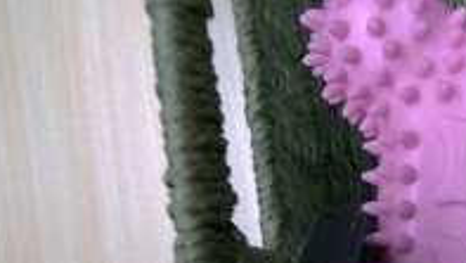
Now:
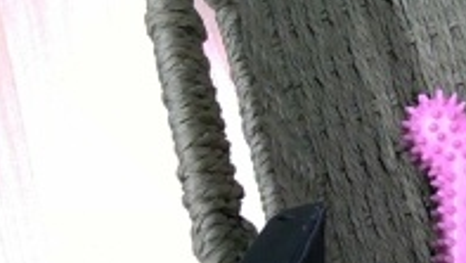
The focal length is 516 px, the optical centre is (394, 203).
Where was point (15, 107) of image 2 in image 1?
[6, 37]
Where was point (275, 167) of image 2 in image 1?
[276, 155]
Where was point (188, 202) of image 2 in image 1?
[173, 213]
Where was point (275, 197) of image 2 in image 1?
[273, 191]
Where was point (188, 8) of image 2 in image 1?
out of view
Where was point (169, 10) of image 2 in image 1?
out of view
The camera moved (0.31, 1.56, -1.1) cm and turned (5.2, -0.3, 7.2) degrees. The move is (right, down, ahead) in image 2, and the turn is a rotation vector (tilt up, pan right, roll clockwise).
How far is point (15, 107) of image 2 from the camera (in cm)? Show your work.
Same point in image 1: (6, 37)
Lens distortion: small
With the camera's turn undone = (6, 37) rotated by (-5.2, 0.3, -7.2) degrees = (4, 136)
Parallax in y = 136 - 107 = 29 px
Pixels from centre = 136 - 203 = -67 px
Depth = (focal length * move down - pixels from centre * move ahead) / parallax = (516 * 1.56 - (-67) * (-1.1)) / 29 = (804.96 - 73.7) / 29 = 731.26 / 29 = 25.2 cm
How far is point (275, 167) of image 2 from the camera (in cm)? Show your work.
Same point in image 1: (276, 155)
Lens distortion: small
With the camera's turn undone = (276, 155) rotated by (-5.2, 0.3, -7.2) degrees = (277, 217)
Parallax in y = 217 - 167 = 50 px
Pixels from centre = 217 - 203 = 14 px
Depth = (focal length * move down - pixels from centre * move ahead) / parallax = (516 * 1.56 - 14 * (-1.1)) / 50 = (804.96 - (-15.4)) / 50 = 820.36 / 50 = 16.4 cm
